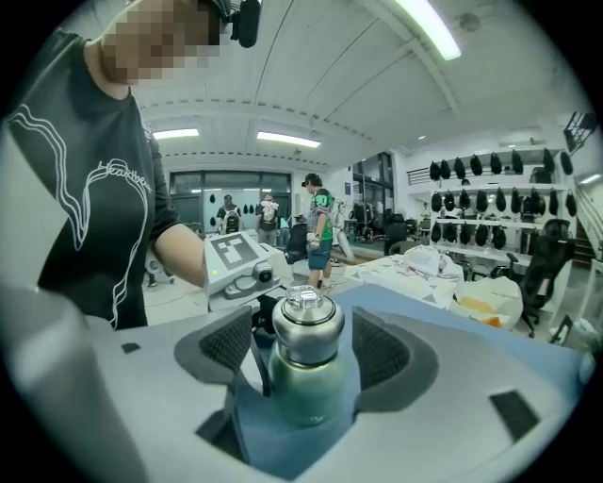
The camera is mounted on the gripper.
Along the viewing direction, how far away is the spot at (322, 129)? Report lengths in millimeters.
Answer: That's 2151 millimeters.
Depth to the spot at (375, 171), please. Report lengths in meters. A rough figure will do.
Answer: It's about 5.23 meters away.
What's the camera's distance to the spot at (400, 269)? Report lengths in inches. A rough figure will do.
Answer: 33 inches from the camera.
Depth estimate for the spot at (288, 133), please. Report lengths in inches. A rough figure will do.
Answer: Looks like 97 inches.
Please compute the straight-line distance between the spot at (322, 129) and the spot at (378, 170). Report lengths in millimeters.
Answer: It comes to 4391 millimeters.
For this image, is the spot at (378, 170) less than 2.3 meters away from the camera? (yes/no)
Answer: no
